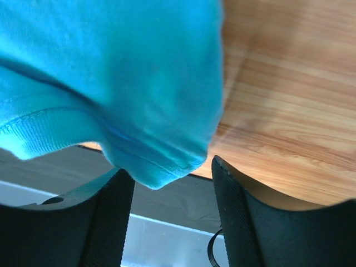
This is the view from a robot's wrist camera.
Is the target, the shirt at x=150, y=161, left or right of where the fingers are? Answer: Relative to the end effector, the shirt at x=150, y=161 falls on the left.
